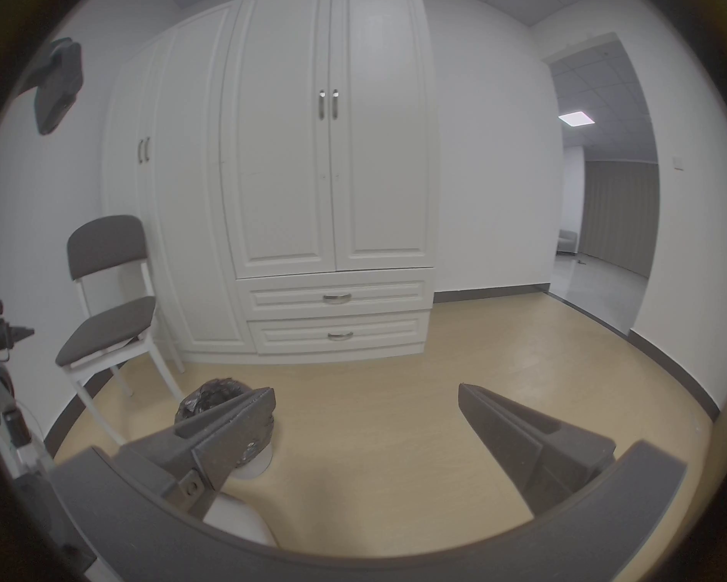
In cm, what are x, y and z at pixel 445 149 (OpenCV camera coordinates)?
(51.7, -88.5, 103.6)

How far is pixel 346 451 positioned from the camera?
517 mm

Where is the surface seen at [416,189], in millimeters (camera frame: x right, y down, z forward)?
(191, -364, 659)

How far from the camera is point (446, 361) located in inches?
35.30

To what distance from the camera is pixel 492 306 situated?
1.403 metres

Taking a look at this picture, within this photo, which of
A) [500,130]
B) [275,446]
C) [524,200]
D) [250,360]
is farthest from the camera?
[524,200]

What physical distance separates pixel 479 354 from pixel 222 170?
138.5cm

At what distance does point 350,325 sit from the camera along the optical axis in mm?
833

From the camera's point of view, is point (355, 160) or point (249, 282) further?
point (249, 282)

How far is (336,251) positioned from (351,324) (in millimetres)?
308

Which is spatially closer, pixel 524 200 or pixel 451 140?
pixel 451 140

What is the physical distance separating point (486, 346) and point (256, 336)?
1.164 meters

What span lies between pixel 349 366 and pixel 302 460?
462mm

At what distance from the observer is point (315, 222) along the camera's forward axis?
66.6 cm

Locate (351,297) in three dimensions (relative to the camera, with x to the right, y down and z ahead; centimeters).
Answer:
(-4.6, 2.4, 77.2)

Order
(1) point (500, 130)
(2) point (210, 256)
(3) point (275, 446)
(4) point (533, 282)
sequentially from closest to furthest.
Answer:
1. (3) point (275, 446)
2. (2) point (210, 256)
3. (1) point (500, 130)
4. (4) point (533, 282)

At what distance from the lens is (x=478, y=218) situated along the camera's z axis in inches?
48.83

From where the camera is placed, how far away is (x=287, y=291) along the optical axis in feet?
2.412

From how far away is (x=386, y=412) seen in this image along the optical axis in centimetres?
65.6

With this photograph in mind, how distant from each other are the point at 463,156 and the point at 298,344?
1.467 m

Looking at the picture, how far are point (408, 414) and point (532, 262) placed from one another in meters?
1.711

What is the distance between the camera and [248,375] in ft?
2.658
